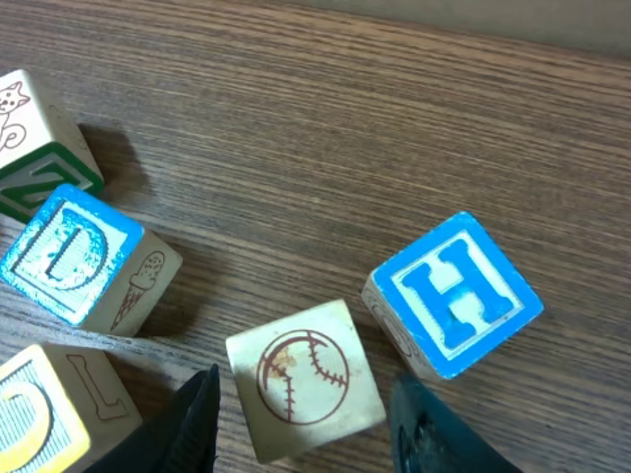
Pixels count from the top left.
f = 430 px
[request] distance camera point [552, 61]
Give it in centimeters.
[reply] about 15.4 centimeters
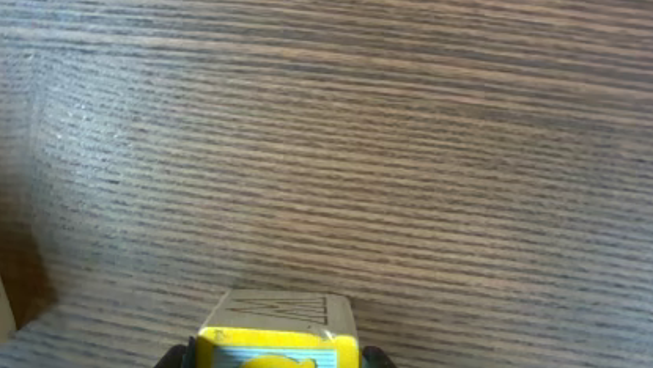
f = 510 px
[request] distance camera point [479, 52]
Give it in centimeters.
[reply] about 12.2 centimeters
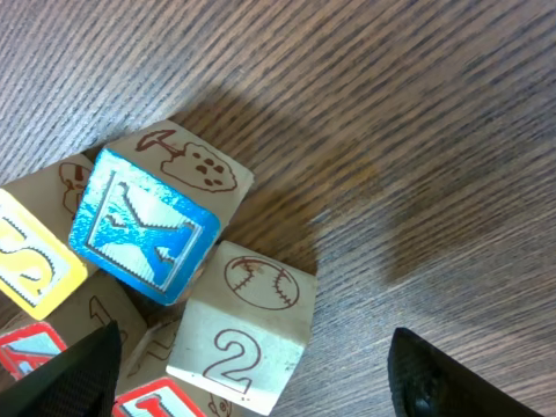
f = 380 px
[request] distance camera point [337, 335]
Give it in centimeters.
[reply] about 12.1 centimeters
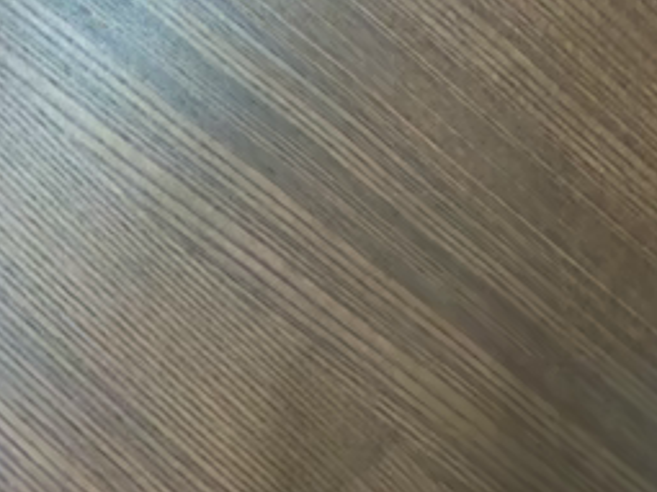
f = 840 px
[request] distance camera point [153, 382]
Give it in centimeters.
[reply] about 22.9 centimeters
